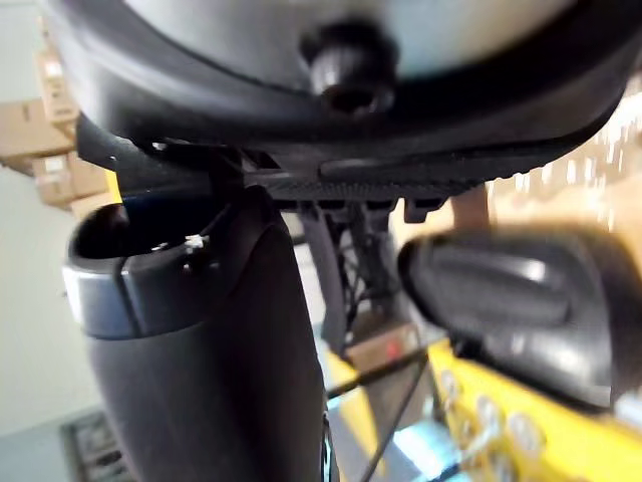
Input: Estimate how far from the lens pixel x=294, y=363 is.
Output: 6.9 centimeters
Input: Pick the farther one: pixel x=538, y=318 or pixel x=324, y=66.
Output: pixel x=538, y=318
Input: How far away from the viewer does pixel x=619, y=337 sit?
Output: 19.6 centimeters
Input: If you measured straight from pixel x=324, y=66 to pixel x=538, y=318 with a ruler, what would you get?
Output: 27.7 centimeters
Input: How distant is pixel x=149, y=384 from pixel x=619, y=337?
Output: 26.6 centimeters
